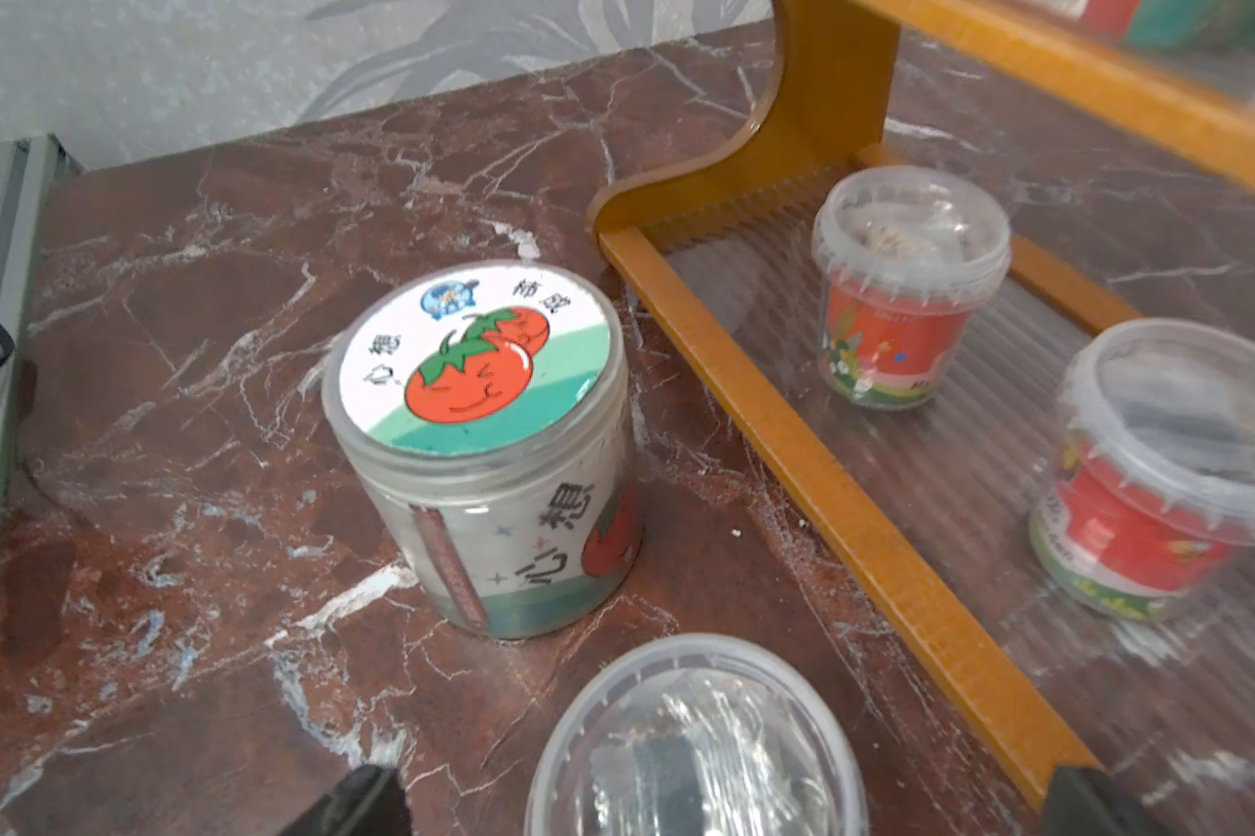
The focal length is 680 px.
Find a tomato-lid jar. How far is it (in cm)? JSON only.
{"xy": [481, 449], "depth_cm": 17.0}
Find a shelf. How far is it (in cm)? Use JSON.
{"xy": [828, 64], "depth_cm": 35.8}
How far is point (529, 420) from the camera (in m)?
0.18
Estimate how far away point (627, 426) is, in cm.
21.7
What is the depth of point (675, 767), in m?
0.14
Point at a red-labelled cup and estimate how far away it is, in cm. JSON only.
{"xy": [912, 293], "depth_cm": 22.7}
